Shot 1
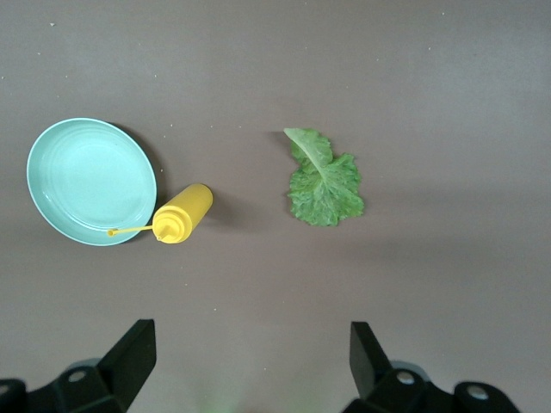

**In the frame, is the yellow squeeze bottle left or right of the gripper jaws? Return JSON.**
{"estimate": "left"}

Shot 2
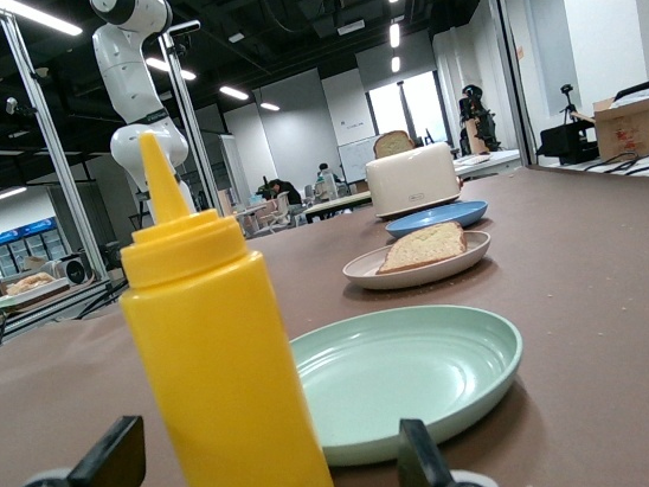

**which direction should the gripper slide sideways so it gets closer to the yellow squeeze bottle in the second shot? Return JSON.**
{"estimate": "left"}

